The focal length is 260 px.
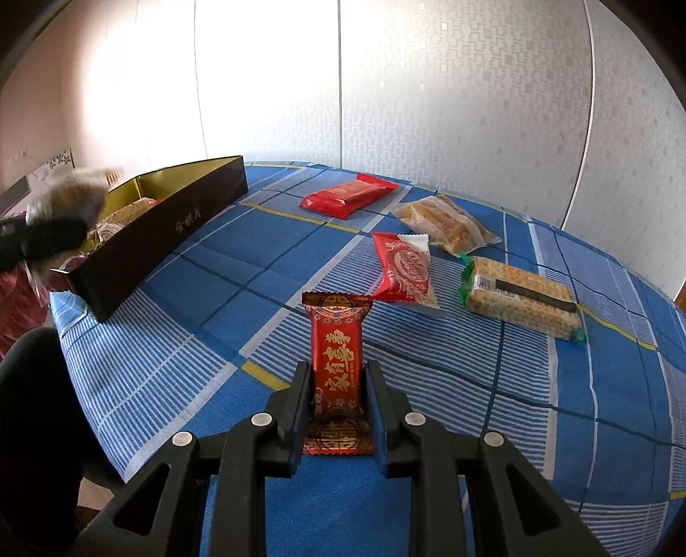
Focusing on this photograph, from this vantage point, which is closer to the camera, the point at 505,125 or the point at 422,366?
the point at 422,366

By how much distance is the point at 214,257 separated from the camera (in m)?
0.21

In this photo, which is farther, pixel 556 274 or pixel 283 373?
pixel 556 274

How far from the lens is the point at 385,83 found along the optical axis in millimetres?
293

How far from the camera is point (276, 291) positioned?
0.17 meters

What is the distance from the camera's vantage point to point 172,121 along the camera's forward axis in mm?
510

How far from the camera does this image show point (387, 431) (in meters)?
0.07

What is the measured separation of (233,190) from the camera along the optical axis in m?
0.30

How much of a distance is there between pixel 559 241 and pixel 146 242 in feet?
1.46

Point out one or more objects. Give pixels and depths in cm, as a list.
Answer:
- dark-sided box (170, 226): 21.0 cm
- flat red packet (349, 195): 26.3 cm
- green-ended cracker pack (521, 294): 14.4 cm

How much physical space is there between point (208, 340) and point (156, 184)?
1.338 ft

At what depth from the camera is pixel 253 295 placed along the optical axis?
0.568 feet

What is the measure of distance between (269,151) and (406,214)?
0.39 meters

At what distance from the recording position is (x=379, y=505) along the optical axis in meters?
0.08

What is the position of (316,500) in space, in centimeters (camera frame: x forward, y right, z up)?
(8.2, -0.9, -8.0)

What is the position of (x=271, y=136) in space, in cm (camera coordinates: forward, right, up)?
(44.0, -13.3, 32.4)

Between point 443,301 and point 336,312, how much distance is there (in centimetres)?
8.0

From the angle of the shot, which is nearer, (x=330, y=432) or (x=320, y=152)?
(x=330, y=432)
